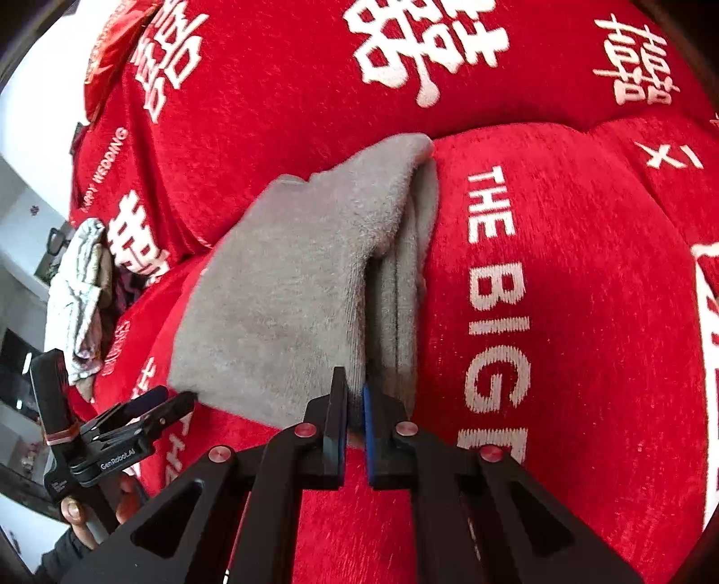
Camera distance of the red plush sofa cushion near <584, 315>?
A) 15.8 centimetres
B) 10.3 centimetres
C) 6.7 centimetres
B
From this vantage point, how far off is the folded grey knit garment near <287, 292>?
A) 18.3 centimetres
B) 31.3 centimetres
A
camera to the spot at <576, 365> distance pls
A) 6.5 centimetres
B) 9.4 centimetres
B
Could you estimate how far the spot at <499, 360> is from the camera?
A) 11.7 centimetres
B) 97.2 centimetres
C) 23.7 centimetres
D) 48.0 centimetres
A
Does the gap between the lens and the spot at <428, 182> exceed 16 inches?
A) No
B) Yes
A
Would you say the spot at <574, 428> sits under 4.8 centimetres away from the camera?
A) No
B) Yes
A
